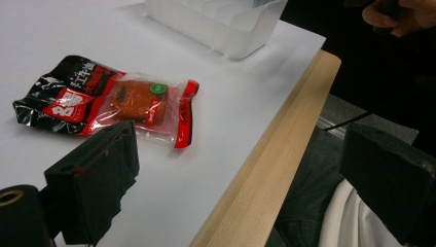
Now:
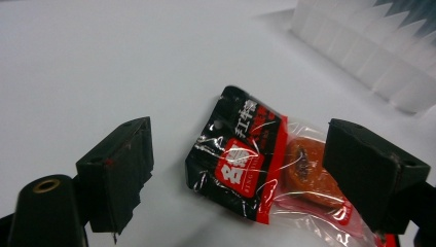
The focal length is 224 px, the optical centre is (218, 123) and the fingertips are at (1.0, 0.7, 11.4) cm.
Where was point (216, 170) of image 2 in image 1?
[45, 109]
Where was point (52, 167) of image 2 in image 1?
out of view
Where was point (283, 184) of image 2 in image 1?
[104, 109]
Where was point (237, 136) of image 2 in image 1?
[72, 87]
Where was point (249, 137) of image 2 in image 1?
[85, 87]
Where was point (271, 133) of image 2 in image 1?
[104, 82]
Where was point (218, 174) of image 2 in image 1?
[47, 111]
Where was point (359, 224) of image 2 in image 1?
[171, 124]
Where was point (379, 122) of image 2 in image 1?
[212, 68]
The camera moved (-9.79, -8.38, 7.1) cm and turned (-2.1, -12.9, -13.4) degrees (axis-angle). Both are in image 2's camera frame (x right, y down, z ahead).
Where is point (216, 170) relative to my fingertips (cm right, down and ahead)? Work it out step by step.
Match in image 1: (45, 109)
Lens distortion: small
With the camera's turn undone = (45, 109) rotated by (2.1, 12.9, 13.4) degrees = (121, 74)
Parallax in y = 74 - 170 = -96 px
Pixels from centre = 74 - 123 = -49 px
Depth = (focal length × move down - pixels from centre × move ahead) / parallax = (224 × (-8.38) - (-49) × 7.1) / (-96) = (-1877.12 - (-347.9)) / (-96) = -1529.22 / (-96) = 15.9 cm
Right of the camera = (x - centre x) × depth / focal length = (216 - 218) × 15.9 / 224 = -0.1 cm
Down from the camera = (y - centre y) × depth / focal length = (170 - 123) × 15.9 / 224 = 3.3 cm
Offset = (right, down, depth) - fingertips = (-0.1, 3.3, 15.9) - (1.0, 0.7, 11.4) = (-1.1, 2.6, 4.5) cm
Between the fingers? no
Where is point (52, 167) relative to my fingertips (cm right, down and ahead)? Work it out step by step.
Match in image 1: out of view, so can't triangulate
Depth by eye ≈ 15.6 cm
Right of the camera = (x - centre x) × depth / focal length = (52 - 218) × 15.6 / 224 = -11.6 cm
Down from the camera = (y - centre y) × depth / focal length = (167 - 123) × 15.6 / 224 = 3.1 cm
Offset = (right, down, depth) - fingertips = (-11.6, 3.1, 15.6) - (1.0, 0.7, 11.4) = (-12.6, 2.4, 4.2) cm
Between the fingers? no
